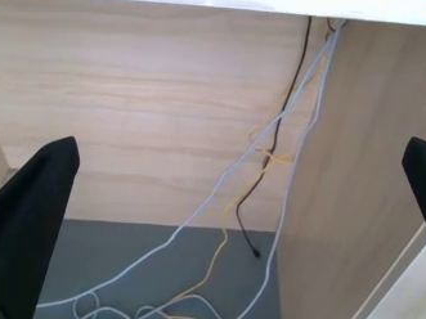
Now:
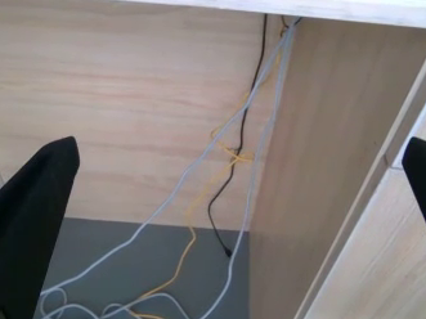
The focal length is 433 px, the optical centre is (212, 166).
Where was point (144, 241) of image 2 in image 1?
[179, 243]
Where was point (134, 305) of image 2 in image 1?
[166, 307]
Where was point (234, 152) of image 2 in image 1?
[271, 154]
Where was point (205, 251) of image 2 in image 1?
[235, 253]
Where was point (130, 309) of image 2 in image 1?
[163, 311]
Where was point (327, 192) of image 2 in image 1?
[393, 194]
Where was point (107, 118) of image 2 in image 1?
[141, 121]
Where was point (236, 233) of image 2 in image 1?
[269, 234]
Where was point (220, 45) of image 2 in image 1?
[261, 48]
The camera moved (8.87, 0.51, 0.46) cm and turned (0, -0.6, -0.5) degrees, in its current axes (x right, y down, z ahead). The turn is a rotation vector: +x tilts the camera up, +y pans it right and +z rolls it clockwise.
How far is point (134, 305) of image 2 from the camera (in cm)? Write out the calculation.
Match in image 1: (166, 307)
Lens distortion: small
With the camera's turn undone = (166, 307) rotated by (0, 0.6, 0.5) degrees = (169, 306)
Shift in x = 169 - 134 = 35 px
Pixels from centre = 169 - 212 = -43 px
Depth = (focal length * move right - pixels from centre * move ahead) / shift = (433 * 8.87 - (-43) * 0.46) / 35 = (3840.71 - (-19.78)) / 35 = 3860.49 / 35 = 110.3 cm
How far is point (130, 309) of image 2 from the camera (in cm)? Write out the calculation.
Match in image 1: (163, 311)
Lens distortion: small
With the camera's turn undone = (163, 311) rotated by (0, 0.6, 0.5) degrees = (166, 310)
Shift in x = 166 - 130 = 36 px
Pixels from centre = 166 - 212 = -46 px
Depth = (focal length * move right - pixels from centre * move ahead) / shift = (433 * 8.87 - (-46) * 0.46) / 36 = (3840.71 - (-21.16)) / 36 = 3861.87 / 36 = 107.3 cm
